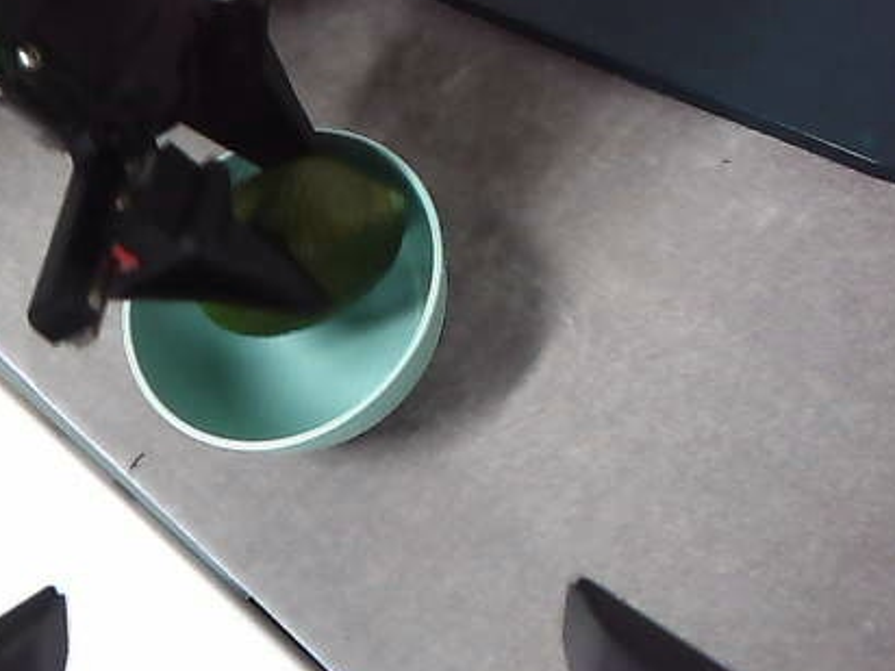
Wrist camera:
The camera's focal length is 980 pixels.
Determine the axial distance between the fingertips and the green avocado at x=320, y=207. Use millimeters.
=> In the pointing direction, the distance still to close between the jaws and the green avocado at x=320, y=207 is 211 mm.
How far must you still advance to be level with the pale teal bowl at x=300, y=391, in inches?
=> Looking down the gripper's axis, the fingertips are behind the pale teal bowl at x=300, y=391 by 9.6 in.
